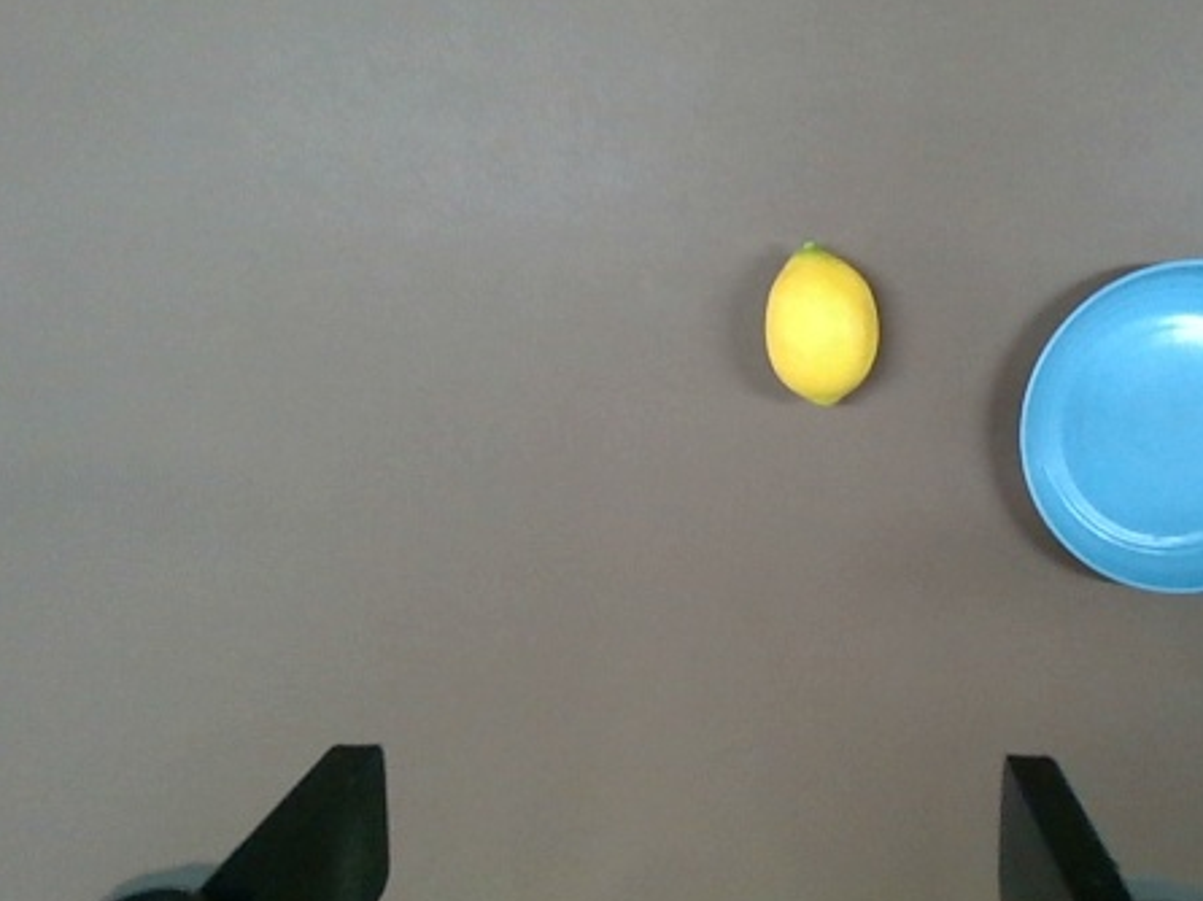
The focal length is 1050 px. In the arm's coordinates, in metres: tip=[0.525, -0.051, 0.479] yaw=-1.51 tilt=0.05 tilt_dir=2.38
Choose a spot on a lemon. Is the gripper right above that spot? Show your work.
Lemon: pixel (821, 311)
Going straight down, the gripper lands at: (775, 414)
Error right in the picture ~ 0.028 m
Error up in the picture ~ 0.063 m
Picture right, in the arm's axes = (cos(yaw), sin(yaw)) = (cos(-1.51), sin(-1.51)) = (0.061, -0.998)
Picture up, in the arm's axes = (-sin(yaw), cos(yaw)) = (0.998, 0.061)
Move = error right * picture right + error up * picture up = 0.028 * (0.061, -0.998) + 0.063 * (0.998, 0.061) = (0.065, -0.024) m
New position = tip + move = (0.525, -0.051) + (0.065, -0.024) = (0.590, -0.075) m
Distance to move = sqrt(0.065**2 + (-0.024)**2) = 0.069 m
Lined up (within 0.02 m)? 0.069 >= 0.02, so no
